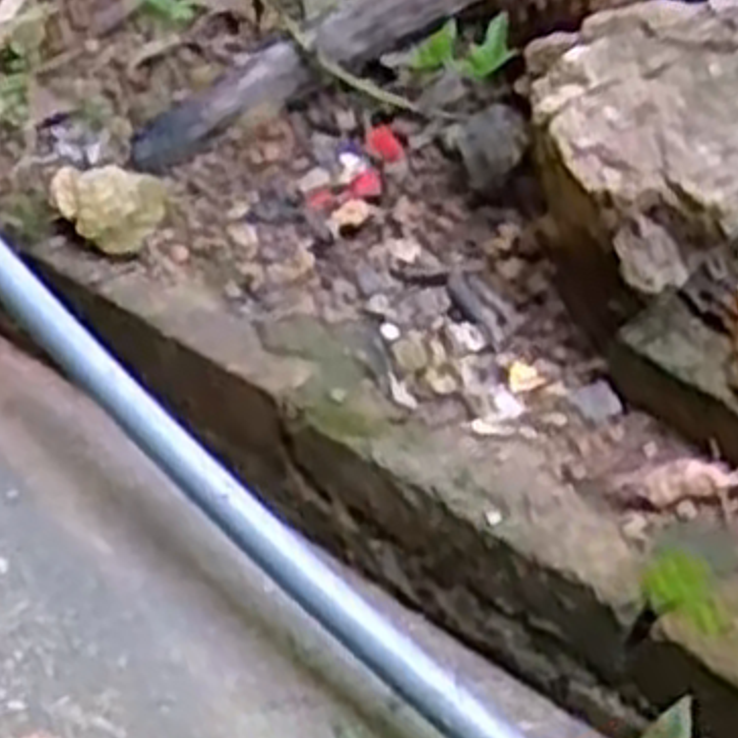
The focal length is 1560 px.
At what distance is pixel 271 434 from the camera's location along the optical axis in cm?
89.0

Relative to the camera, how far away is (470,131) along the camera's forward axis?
989mm

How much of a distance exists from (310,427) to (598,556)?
173 mm

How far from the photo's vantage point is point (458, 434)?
0.863 metres

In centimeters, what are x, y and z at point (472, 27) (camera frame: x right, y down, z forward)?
(6.5, -22.0, 103.1)

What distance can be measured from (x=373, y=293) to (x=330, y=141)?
0.148m

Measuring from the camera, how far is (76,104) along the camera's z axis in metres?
1.080

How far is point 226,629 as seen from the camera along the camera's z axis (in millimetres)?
853

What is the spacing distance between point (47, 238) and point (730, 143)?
1.369ft

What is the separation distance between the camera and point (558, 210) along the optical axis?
3.063ft

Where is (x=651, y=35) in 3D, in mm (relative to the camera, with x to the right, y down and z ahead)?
(158, -187, 913)

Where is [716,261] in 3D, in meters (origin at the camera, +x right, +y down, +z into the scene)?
(0.188, -0.058, 0.881)

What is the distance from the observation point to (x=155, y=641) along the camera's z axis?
2.791ft

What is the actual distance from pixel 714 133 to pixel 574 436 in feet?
0.581

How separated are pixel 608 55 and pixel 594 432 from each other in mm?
212

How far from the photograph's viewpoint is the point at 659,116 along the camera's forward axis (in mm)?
874

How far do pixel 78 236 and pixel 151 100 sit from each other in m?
0.149

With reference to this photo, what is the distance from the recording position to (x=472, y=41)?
1.025 m
